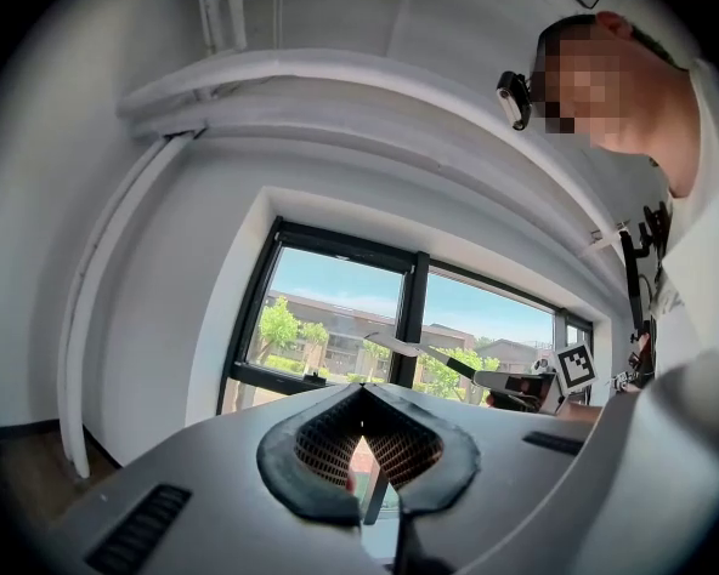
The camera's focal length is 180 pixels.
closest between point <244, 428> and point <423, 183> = point <244, 428>
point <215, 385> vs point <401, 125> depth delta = 4.2 inches
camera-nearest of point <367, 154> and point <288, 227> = point <367, 154>
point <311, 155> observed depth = 33.4 inches
